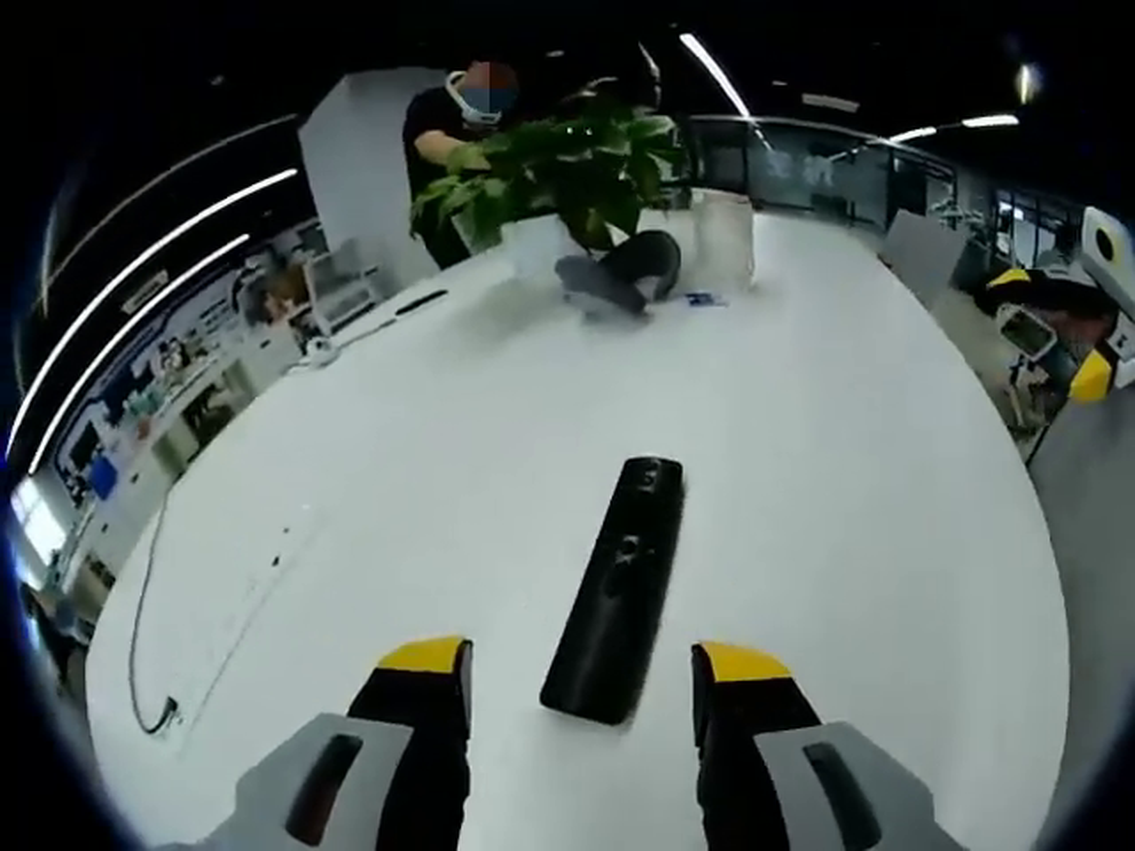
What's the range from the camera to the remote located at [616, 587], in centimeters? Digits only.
16.9

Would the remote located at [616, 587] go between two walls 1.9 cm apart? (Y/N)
N

